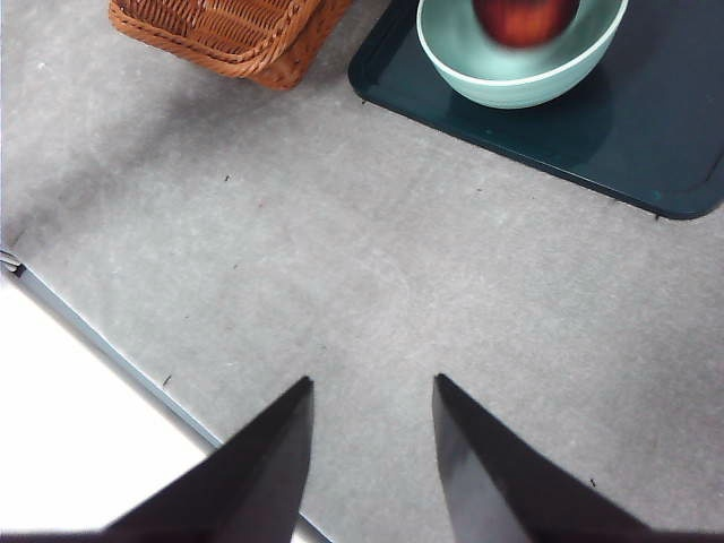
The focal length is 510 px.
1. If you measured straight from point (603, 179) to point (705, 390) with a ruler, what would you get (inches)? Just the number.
5.0
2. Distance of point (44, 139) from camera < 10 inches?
No.
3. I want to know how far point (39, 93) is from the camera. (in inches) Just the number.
20.5
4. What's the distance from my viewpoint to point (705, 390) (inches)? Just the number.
10.1
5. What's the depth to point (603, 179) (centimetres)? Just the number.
30.4
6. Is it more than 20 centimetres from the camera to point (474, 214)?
Yes.
